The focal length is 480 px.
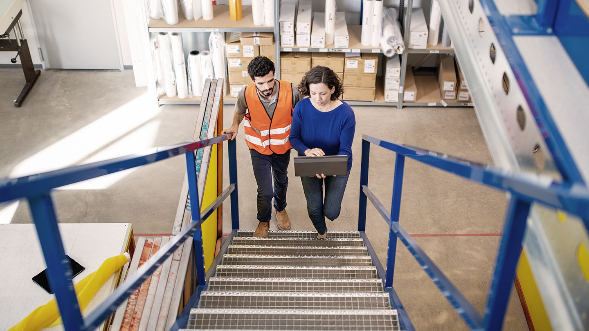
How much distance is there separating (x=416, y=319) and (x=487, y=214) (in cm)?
164

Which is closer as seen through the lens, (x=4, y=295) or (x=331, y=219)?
(x=4, y=295)

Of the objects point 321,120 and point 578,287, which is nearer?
point 578,287

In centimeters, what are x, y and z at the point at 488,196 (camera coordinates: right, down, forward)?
(202, 32, 500)

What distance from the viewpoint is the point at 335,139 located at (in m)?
3.21

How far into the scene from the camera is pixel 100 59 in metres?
7.61

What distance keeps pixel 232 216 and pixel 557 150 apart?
3.01 metres

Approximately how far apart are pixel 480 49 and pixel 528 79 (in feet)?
1.69

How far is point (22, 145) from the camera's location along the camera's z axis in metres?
5.80

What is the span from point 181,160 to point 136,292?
2870 mm

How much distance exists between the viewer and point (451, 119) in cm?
644

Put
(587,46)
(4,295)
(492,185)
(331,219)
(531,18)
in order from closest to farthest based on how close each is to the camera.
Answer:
1. (492,185)
2. (587,46)
3. (531,18)
4. (4,295)
5. (331,219)

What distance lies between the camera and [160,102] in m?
6.74

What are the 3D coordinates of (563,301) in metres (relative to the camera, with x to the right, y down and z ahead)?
(0.78, 0.40, 1.39)

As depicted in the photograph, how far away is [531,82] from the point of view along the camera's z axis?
5.02 feet

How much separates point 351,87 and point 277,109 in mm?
3276

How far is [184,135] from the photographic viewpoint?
605 cm

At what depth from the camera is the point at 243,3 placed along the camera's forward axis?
22.7 ft

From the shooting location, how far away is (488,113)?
73.7 inches

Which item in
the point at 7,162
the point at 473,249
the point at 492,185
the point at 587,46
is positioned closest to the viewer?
the point at 492,185

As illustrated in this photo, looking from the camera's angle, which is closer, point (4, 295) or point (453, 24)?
point (453, 24)

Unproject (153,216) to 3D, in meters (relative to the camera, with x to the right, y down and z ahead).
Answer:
(-1.40, 0.51, 4.77)

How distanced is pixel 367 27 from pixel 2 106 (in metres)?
5.10
